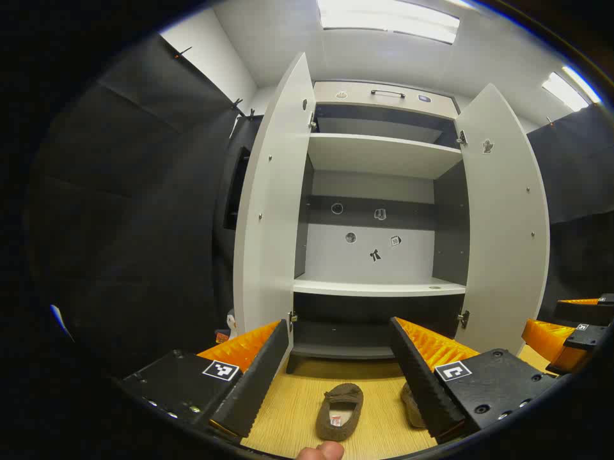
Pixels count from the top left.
The depth of the shoe cabinet located at [378, 211] is 71 cm.
The depth of the surface at [433, 103] is 46 cm.
The depth of the surface at [407, 85] is 48 cm.
The depth of the surface at [447, 358] is 7 cm.
The depth of the surface at [393, 366] is 44 cm.
The depth of the surface at [277, 184] is 32 cm.
The surface at [248, 94] is at a depth of 146 cm.
From the viewpoint of this photo, the surface at [380, 219] is 71 cm away.
